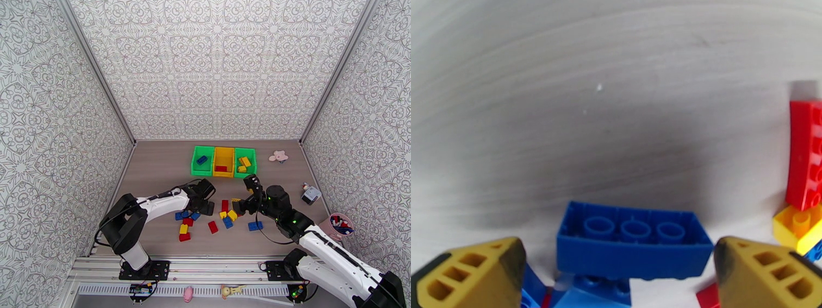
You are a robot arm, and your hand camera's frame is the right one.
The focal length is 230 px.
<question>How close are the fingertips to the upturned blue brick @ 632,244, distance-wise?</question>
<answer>1.9 cm</answer>
